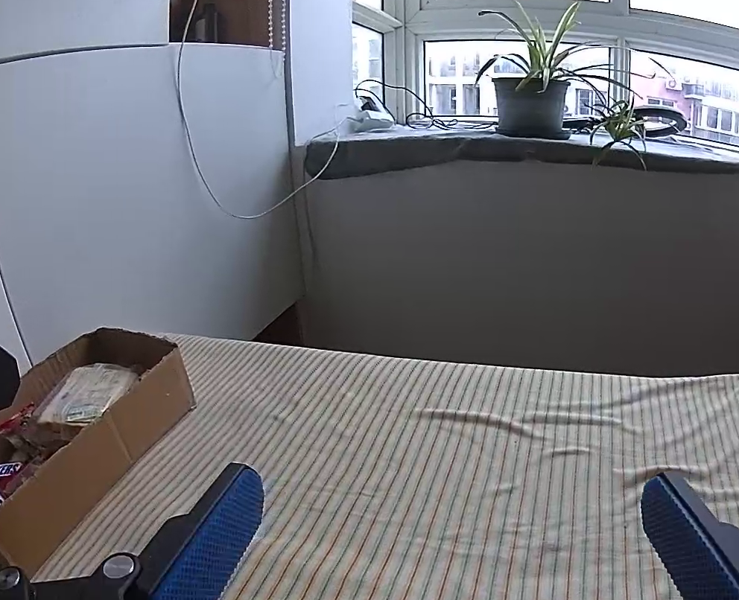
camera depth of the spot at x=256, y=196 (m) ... 0.79
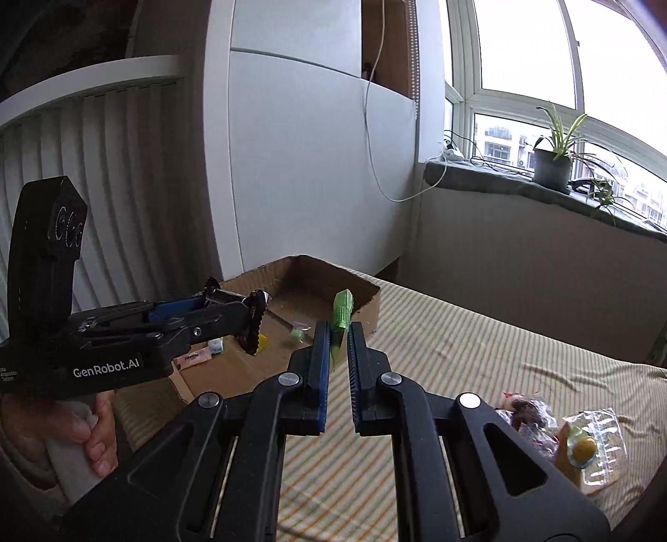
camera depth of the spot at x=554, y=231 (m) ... 0.51
